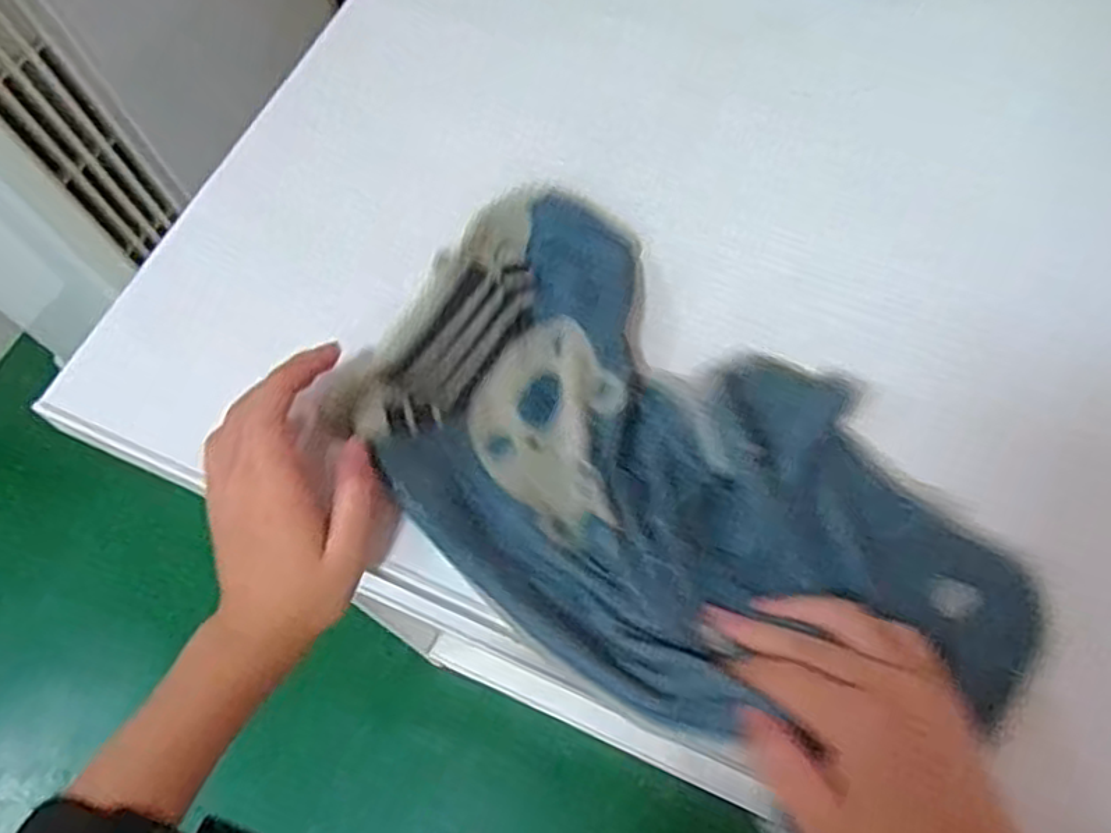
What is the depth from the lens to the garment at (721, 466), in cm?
40.0
